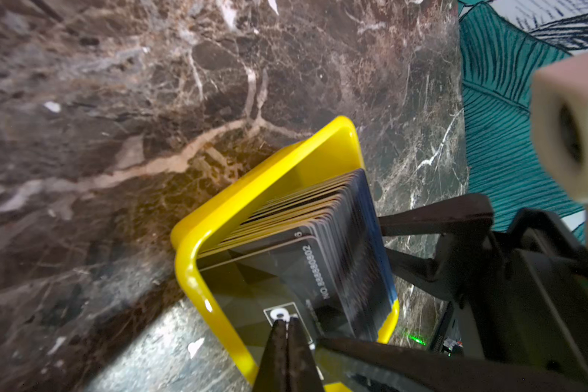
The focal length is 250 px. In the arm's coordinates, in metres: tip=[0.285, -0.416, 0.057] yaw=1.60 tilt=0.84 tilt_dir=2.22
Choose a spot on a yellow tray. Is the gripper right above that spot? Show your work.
Yellow tray: pixel (199, 231)
Where the gripper would land: (252, 313)
Offset right in the image ~ -0.033 m
Offset up in the image ~ 0.040 m
Image right, in the arm's axes = (cos(yaw), sin(yaw)) = (cos(1.60), sin(1.60)) = (-0.029, 1.000)
Image up, in the arm's axes = (-sin(yaw), cos(yaw)) = (-1.000, -0.029)
Move = offset right * image right + offset up * image up = -0.033 * (-0.029, 1.000) + 0.040 * (-1.000, -0.029) = (-0.039, -0.034) m
Target = tip + move = (0.285, -0.416) + (-0.039, -0.034) = (0.246, -0.450) m
Length of the move = sqrt((-0.039)**2 + (-0.034)**2) = 0.052 m
Lined up (within 0.02 m)? 0.052 >= 0.02, so no
